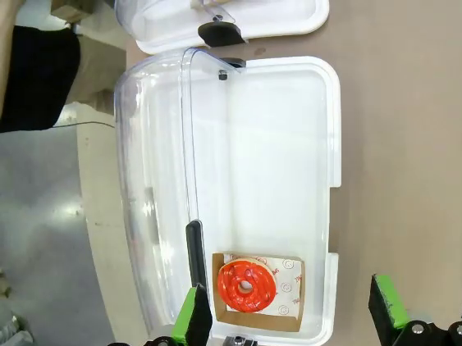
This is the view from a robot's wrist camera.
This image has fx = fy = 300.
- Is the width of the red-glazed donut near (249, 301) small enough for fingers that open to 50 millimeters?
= nope
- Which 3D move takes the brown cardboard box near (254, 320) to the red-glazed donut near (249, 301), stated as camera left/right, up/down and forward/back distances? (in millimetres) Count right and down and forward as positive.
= (-8, -41, -19)
